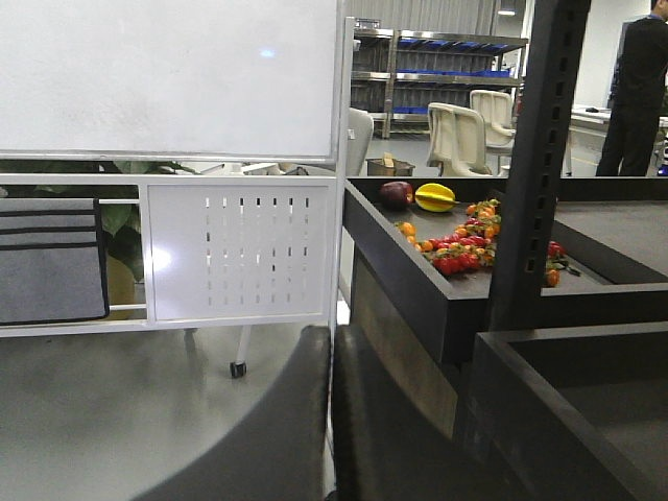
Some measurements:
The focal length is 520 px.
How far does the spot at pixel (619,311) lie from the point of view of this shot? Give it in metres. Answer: Approx. 0.751 metres
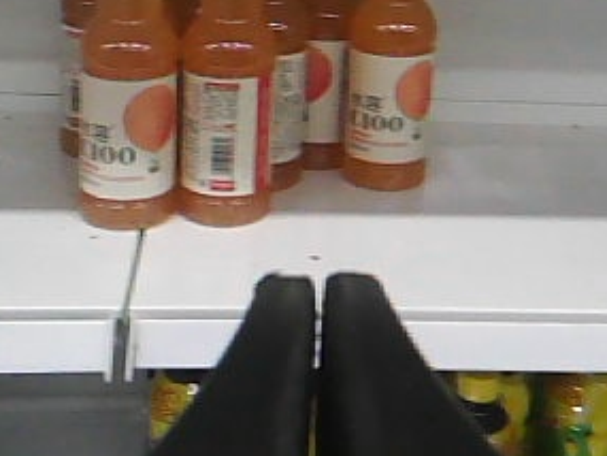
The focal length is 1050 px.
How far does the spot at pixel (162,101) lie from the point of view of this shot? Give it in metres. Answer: Approx. 0.673 metres
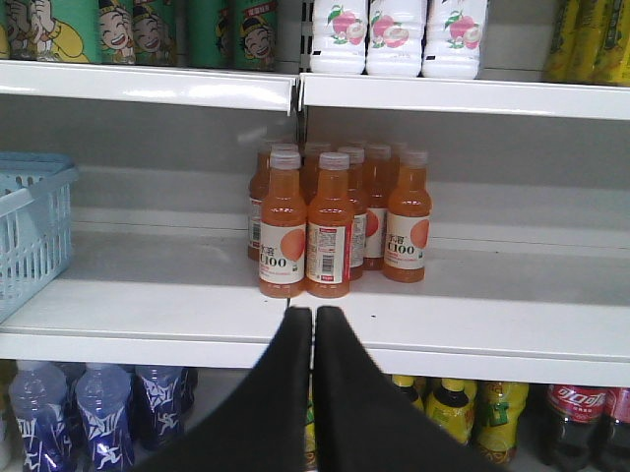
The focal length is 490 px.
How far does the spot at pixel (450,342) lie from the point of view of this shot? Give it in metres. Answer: Approx. 0.583 metres
